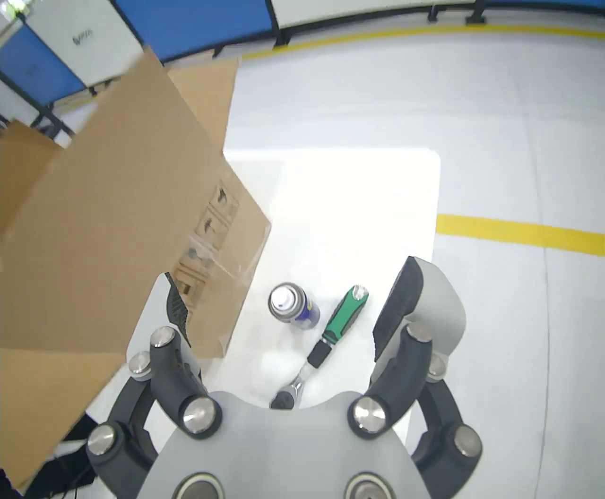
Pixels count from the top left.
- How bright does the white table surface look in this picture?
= It looks very bright and washed out, with little detail visible on it.
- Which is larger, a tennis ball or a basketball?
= A basketball
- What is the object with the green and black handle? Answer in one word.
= Ratchet
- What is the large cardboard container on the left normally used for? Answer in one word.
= Packaging
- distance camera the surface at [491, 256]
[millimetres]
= 845
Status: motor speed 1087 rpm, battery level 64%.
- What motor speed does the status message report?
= The motor speed is reported as 1087 rpm.
